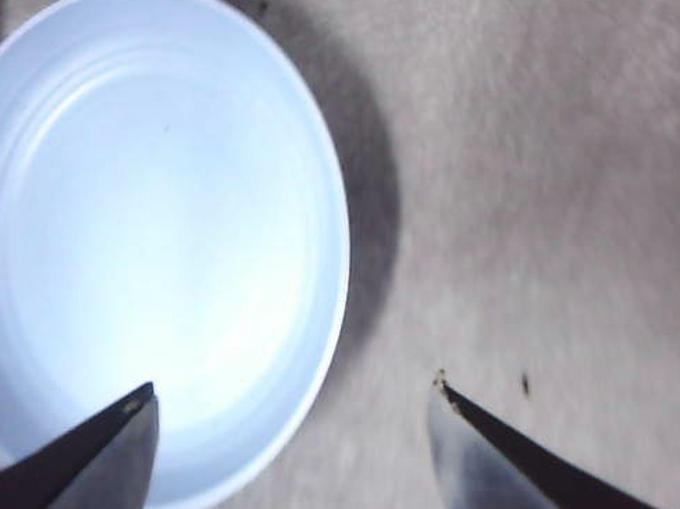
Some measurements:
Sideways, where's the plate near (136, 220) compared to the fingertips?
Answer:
Just about 6.6 cm to the left.
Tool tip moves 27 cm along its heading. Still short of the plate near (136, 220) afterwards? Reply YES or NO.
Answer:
NO.
